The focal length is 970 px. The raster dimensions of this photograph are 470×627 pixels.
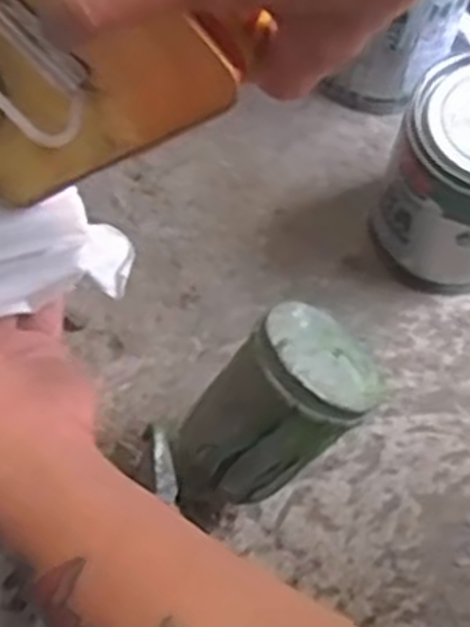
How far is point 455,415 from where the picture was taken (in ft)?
2.172

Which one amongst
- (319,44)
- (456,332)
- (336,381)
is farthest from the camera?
(456,332)

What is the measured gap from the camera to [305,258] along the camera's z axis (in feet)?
2.310

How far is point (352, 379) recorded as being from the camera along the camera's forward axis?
1.762 ft

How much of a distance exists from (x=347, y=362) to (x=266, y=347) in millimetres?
52

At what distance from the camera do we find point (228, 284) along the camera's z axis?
0.692 meters

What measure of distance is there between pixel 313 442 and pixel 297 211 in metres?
0.226

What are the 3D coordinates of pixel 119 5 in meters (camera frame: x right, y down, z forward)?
(-0.034, -0.091, 0.300)

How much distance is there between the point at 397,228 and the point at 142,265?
0.179 meters

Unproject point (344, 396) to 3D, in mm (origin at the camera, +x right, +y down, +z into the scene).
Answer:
(59, 45, 523)

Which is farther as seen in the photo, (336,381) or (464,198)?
(464,198)

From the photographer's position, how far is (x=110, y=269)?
0.447 m

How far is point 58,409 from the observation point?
0.367 m

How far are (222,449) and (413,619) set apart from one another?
0.591 ft

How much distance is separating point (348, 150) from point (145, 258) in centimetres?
17.3

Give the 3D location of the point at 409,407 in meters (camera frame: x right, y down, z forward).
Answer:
(0.119, 0.065, 0.663)

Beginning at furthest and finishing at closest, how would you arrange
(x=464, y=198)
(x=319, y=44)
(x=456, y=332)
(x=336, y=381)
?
(x=456, y=332)
(x=464, y=198)
(x=336, y=381)
(x=319, y=44)

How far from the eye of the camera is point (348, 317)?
27.11 inches

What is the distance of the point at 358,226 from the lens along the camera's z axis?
0.703 metres

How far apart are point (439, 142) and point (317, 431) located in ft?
0.627

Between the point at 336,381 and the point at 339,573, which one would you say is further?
the point at 339,573

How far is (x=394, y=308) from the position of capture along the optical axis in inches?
27.21
